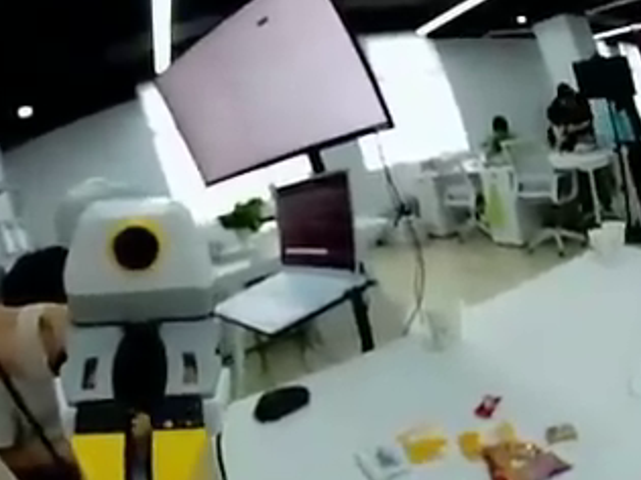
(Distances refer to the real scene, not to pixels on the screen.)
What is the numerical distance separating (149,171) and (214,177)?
3648 mm

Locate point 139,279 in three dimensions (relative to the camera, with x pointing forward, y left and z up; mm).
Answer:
(195, 87, -18)

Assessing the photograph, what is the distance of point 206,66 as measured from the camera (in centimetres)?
96.3

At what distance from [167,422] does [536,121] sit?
675.4cm

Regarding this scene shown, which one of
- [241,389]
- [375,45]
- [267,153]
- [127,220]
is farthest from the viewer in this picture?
[375,45]

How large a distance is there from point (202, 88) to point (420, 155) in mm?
4748

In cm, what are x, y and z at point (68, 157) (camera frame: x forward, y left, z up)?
(419.8, 273.6, 103.6)

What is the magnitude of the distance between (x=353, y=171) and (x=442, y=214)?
1204 millimetres

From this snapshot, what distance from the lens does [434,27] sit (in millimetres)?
5186

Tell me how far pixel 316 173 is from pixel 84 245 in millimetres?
881

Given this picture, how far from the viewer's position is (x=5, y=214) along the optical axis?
2987mm

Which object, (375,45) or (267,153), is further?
(375,45)

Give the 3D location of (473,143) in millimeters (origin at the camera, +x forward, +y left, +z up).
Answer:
(5532, -2108, 1343)

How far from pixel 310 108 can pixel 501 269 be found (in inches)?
121.38

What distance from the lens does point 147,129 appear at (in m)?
4.379

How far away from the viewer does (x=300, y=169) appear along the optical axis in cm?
494.8

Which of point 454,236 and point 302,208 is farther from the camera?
point 454,236

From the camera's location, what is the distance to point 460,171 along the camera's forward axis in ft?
14.859

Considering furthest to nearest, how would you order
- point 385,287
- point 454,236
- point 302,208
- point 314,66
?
point 454,236, point 385,287, point 302,208, point 314,66

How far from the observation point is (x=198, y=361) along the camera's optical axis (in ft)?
0.608

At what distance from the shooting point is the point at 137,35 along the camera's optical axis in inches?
135.73

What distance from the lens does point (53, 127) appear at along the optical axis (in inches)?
163.32

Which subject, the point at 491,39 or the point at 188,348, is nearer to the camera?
the point at 188,348
